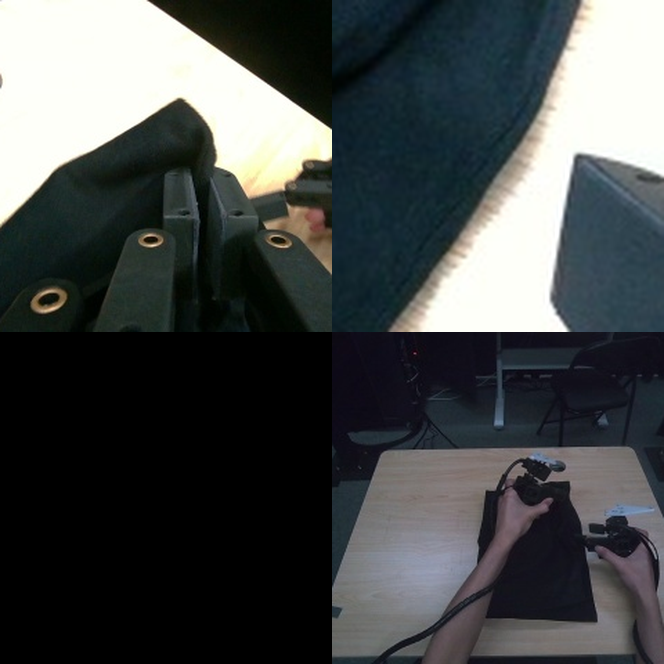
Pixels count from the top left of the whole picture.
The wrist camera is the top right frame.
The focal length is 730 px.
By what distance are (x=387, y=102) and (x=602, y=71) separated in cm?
4.1

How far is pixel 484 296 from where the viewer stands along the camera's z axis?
12.4cm

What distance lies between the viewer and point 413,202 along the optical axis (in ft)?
0.43

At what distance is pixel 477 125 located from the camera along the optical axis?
0.14m

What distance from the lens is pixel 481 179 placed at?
5.30 inches

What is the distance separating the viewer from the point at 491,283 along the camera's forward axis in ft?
0.41

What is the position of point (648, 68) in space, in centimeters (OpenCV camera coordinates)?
(2.7, -1.8, 15.1)

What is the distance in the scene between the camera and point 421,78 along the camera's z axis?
144 millimetres

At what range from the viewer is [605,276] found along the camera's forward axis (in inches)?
3.50

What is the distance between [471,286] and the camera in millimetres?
125

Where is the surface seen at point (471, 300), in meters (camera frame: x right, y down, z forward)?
(-0.005, 0.022, 0.124)

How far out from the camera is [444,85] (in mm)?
147

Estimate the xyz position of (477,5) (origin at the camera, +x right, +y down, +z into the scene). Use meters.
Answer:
(-0.005, -0.033, 0.156)

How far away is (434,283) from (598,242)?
0.145ft
